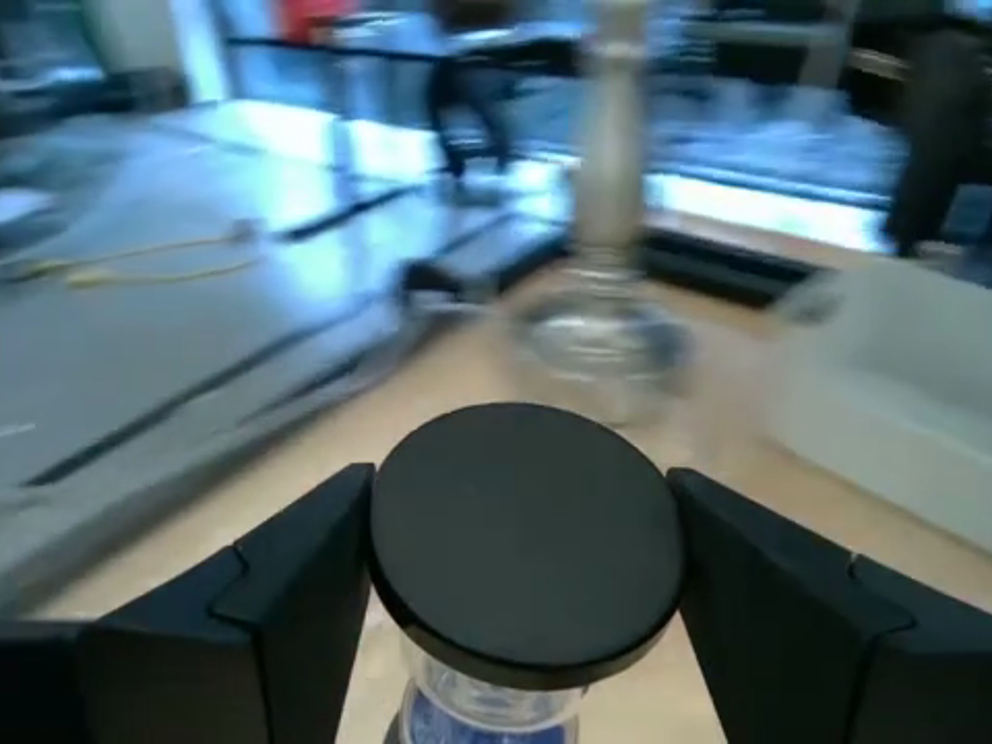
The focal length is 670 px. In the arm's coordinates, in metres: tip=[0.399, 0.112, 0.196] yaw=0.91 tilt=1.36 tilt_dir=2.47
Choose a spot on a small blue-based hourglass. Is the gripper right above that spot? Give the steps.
Small blue-based hourglass: pixel (523, 548)
Spot straight below the gripper: (516, 495)
Gap right in the image ≈ -0.001 m
Gap up in the image ≈ -0.017 m
Image right, in the arm's axes = (cos(yaw), sin(yaw)) = (cos(0.91), sin(0.91)) = (0.614, 0.790)
Image up, in the arm's axes = (-sin(yaw), cos(yaw)) = (-0.790, 0.614)
Move = gap right · image right + gap up · image up = -0.001 · (0.614, 0.790) + (-0.017) · (-0.790, 0.614) = (0.013, -0.011) m
New position = tip + move = (0.399, 0.112) + (0.013, -0.011) = (0.412, 0.101) m
Distance to move = √(0.013² + (-0.011)²) = 0.017 m
Lined up (within 0.02 m)? 0.017 < 0.02, so yes
